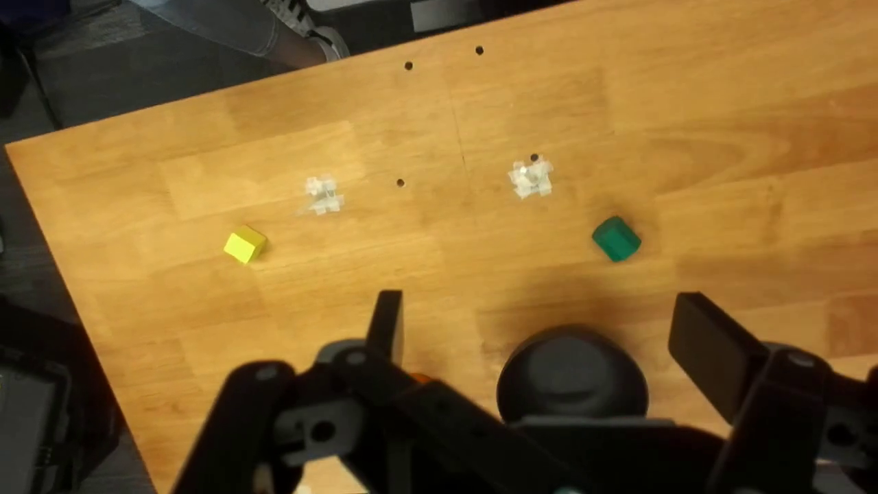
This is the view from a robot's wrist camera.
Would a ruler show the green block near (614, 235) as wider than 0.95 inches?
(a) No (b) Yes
b
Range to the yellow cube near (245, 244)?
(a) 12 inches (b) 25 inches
b
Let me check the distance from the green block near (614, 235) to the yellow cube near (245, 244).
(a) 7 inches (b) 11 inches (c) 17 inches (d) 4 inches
c
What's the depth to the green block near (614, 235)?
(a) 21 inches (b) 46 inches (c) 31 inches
a
